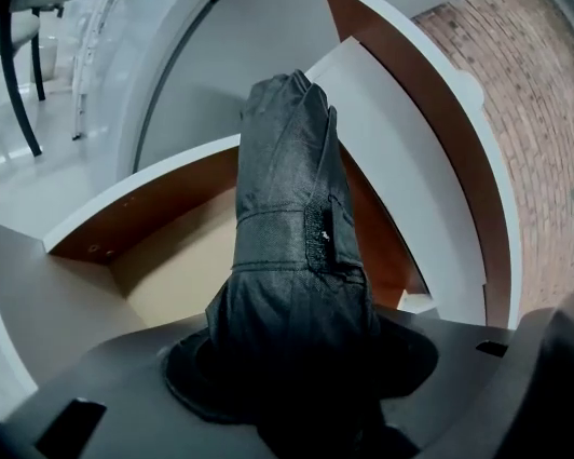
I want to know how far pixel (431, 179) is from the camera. 0.118 meters
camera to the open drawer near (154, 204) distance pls 0.128 meters
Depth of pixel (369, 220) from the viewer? 0.184 meters
